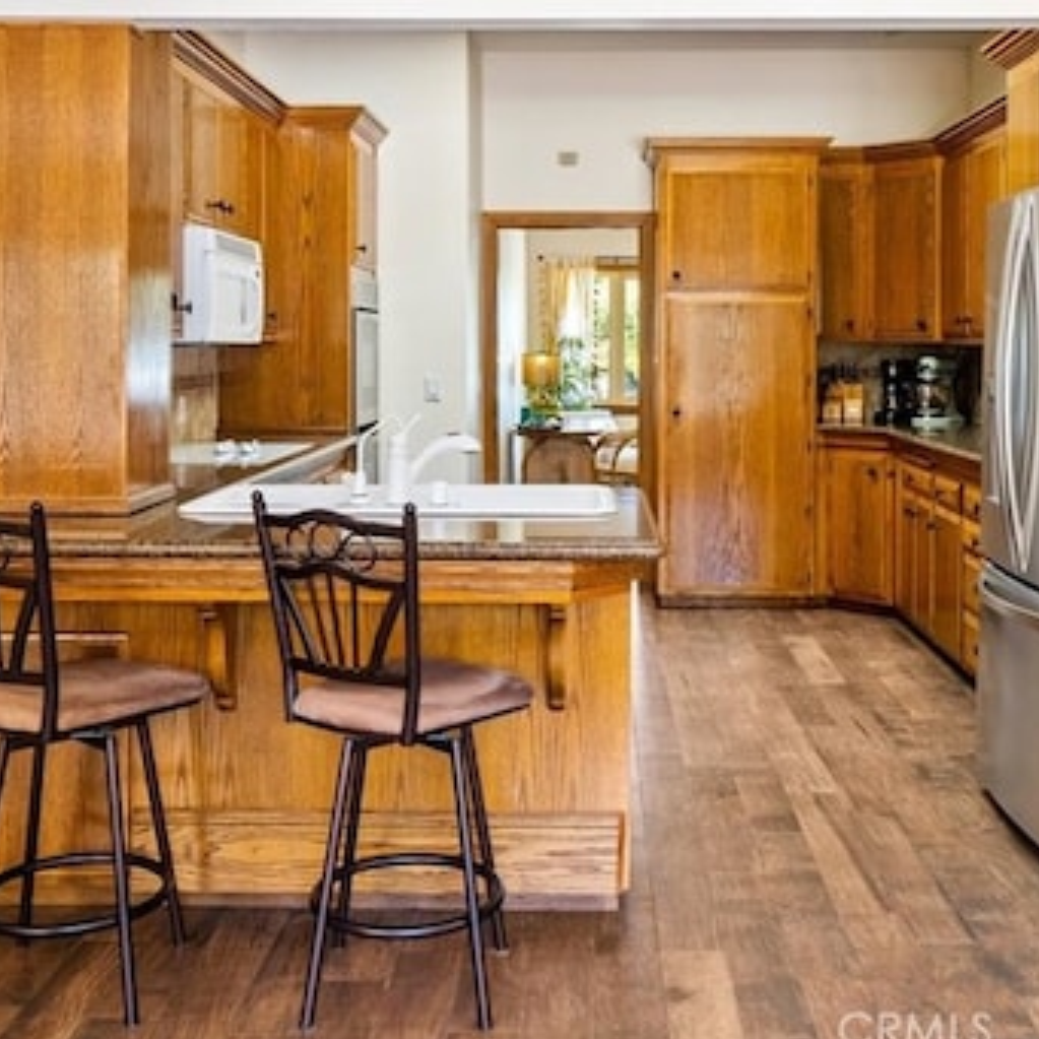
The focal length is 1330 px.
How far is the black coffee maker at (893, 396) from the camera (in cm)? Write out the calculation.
Opposite edges: (900, 356), (895, 427)
Physical size ≈ 37.3 cm
Apparent size = √((900 - 895)² + (427 - 356)²) = 71 px
Distance from the camera = focal length × physical size / apparent size = 1330 × 37.3 / 71 = 698.7 cm
